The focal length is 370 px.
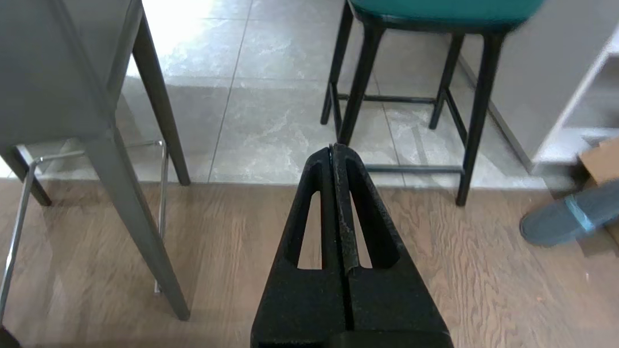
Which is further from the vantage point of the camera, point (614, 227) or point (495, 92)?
point (495, 92)

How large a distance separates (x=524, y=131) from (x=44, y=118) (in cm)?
123.3

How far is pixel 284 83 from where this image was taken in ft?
5.109

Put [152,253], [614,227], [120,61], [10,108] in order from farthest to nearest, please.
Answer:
[614,227] > [152,253] > [120,61] > [10,108]

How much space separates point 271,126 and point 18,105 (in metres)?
0.974

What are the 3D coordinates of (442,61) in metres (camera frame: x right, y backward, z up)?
(0.620, -1.752, 0.529)

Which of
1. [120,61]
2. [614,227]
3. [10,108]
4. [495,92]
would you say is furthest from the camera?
[495,92]

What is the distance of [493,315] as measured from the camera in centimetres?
89.1

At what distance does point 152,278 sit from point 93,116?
595 mm

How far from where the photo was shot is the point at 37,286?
34.66 inches

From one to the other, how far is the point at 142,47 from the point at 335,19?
58.74 inches

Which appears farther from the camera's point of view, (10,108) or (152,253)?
(152,253)

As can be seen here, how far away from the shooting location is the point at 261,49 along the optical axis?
1760mm

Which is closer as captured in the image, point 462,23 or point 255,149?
point 462,23

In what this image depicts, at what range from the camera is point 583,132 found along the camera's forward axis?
1206mm

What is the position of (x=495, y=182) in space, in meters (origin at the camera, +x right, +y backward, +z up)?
(0.598, -1.206, -0.026)

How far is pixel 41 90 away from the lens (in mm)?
394

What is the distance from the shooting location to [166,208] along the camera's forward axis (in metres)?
1.066

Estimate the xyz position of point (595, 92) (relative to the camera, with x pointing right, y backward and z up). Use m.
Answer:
(1.033, -1.355, 0.295)

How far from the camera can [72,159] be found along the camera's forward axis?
1178 mm

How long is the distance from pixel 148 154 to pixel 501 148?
1.218m

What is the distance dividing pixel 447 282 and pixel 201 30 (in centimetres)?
164.1

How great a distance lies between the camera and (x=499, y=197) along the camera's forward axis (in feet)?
3.811
